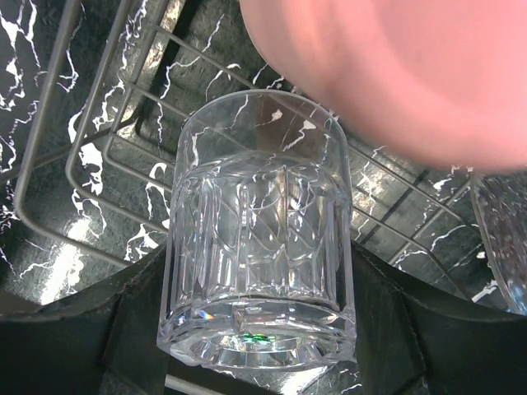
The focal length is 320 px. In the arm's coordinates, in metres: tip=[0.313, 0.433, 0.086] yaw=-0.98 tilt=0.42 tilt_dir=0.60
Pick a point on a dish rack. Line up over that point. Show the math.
Dish rack: at (158, 29)
Going straight down, the gripper lands at: (263, 243)
Error right in the image ≈ -0.056 m
Error up in the image ≈ 0.091 m
Image right, in the arm's axes = (cos(yaw), sin(yaw)) = (cos(-0.98), sin(-0.98)) = (0.557, -0.830)
Image up, in the arm's axes = (-sin(yaw), cos(yaw)) = (0.830, 0.557)
Move = error right × image right + error up × image up = -0.056 × (0.557, -0.830) + 0.091 × (0.830, 0.557) = (0.044, 0.097) m
Goal = tip + move = (0.313, 0.433) + (0.044, 0.097) = (0.357, 0.530) m
Distance to move = √(0.044² + 0.097²) = 0.107 m
Lined up before the move (within 0.02 m)? 0.107 ≥ 0.02, so no
